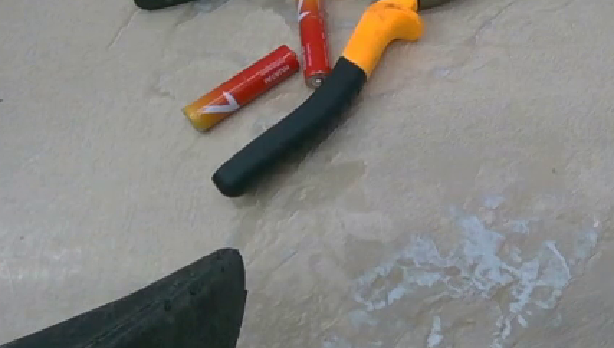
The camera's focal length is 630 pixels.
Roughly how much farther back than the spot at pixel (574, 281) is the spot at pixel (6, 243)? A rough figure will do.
roughly 0.05 m
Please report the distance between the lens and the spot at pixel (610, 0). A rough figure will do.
roughly 0.22 m
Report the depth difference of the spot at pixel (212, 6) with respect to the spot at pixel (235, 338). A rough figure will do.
roughly 0.11 m
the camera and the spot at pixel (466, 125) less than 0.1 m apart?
no
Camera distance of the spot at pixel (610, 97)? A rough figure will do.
roughly 0.20 m
